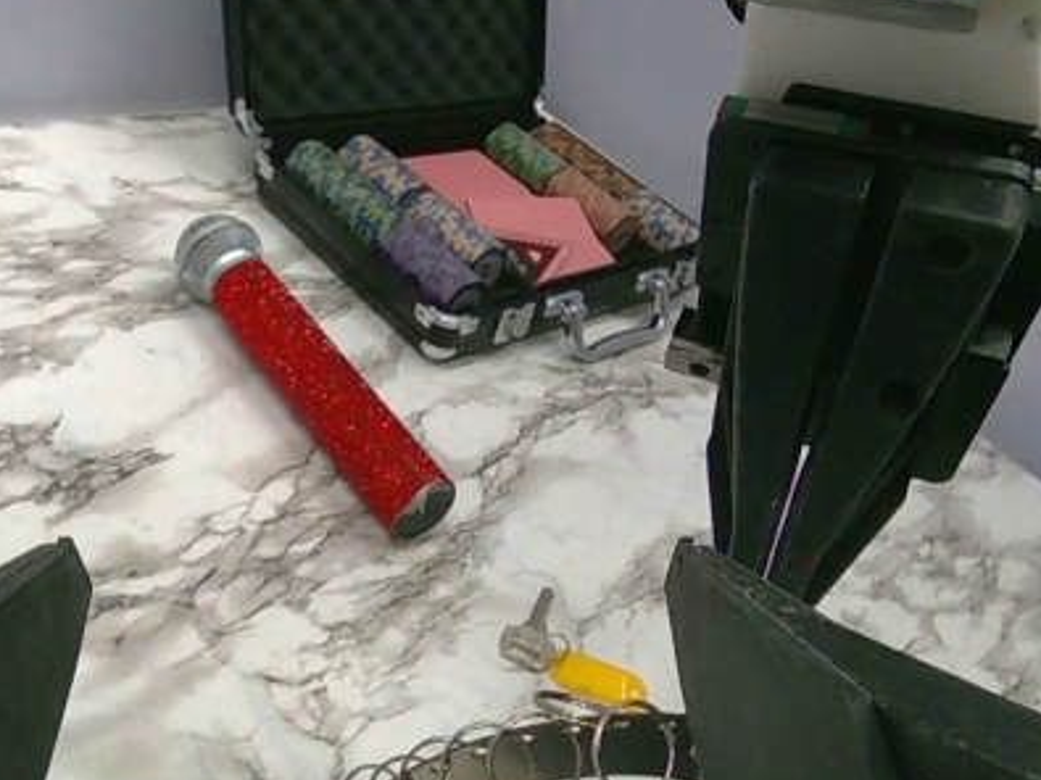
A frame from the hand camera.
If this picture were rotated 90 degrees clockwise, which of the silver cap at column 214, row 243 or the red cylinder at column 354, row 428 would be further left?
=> the red cylinder
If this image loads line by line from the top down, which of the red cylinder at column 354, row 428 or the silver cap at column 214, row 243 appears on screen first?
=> the silver cap
